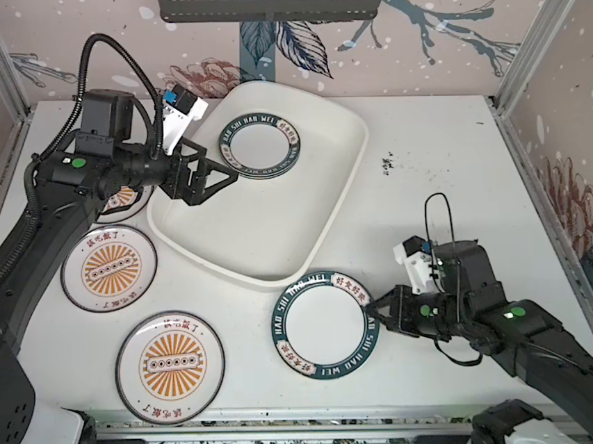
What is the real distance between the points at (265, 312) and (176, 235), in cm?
23.5
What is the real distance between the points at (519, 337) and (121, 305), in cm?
62.3
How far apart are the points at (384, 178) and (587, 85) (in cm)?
41.9
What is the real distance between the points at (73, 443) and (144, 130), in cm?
40.5
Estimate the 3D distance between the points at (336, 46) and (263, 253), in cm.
50.9
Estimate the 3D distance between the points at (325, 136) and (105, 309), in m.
0.577
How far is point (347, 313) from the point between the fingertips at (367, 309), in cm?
3.2
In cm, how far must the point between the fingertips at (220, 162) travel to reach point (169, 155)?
10.4
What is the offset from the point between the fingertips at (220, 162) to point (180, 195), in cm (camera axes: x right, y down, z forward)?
-5.3, 4.2, -8.0
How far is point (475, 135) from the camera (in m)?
1.186
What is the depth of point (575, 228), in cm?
101.2
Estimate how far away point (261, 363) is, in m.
0.843
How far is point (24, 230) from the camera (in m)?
0.507
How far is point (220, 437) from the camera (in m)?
0.784
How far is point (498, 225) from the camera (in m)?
1.017
